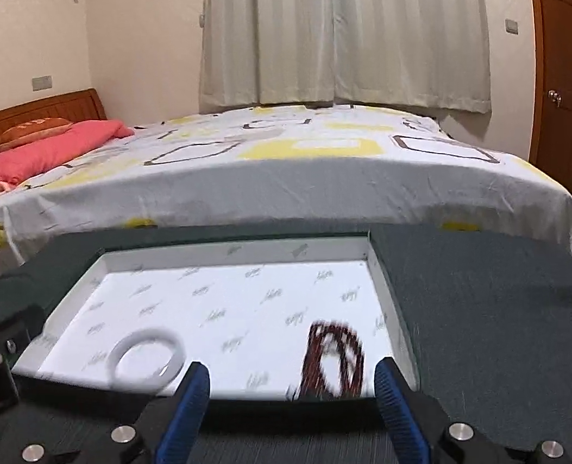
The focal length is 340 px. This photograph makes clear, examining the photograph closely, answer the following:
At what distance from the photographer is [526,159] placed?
5.586 feet

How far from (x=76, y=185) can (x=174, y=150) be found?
0.874ft

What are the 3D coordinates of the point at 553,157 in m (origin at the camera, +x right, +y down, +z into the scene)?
(1.739, -0.584, 1.634)

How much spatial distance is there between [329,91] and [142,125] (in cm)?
123.9

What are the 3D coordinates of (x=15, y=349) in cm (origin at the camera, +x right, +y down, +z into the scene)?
(-12.1, 4.6, 10.4)

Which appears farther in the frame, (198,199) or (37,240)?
(37,240)

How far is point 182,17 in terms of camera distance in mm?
1715

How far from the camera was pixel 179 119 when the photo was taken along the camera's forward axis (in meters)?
1.921

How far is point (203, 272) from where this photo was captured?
1.192 ft

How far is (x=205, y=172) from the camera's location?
566 millimetres

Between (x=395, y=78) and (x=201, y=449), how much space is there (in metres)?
1.859

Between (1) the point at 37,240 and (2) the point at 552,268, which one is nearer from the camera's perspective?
(2) the point at 552,268

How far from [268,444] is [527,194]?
54.9cm

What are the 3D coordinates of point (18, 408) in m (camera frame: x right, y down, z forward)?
(-0.237, 0.140, 0.188)

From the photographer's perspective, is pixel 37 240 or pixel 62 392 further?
pixel 37 240

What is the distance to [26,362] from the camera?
218 mm

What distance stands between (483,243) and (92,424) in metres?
0.505

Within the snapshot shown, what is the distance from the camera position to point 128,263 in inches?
14.85

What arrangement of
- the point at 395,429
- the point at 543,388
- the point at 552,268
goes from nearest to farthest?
the point at 395,429, the point at 543,388, the point at 552,268

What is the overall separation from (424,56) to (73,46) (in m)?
2.224

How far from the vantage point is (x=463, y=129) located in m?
1.721

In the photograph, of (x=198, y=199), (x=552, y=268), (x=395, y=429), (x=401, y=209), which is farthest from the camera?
(x=198, y=199)

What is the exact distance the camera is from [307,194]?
533 millimetres
